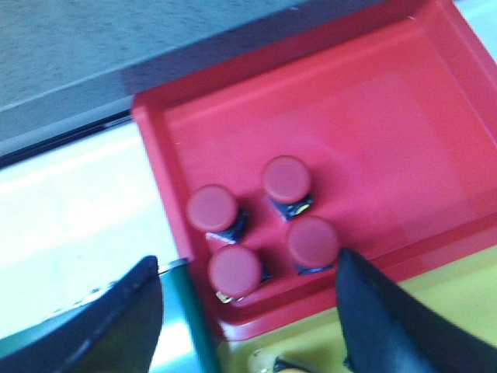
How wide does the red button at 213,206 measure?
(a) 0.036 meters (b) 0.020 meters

a

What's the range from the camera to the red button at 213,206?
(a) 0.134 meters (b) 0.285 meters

b

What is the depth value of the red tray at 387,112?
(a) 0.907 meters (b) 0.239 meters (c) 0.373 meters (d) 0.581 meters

c

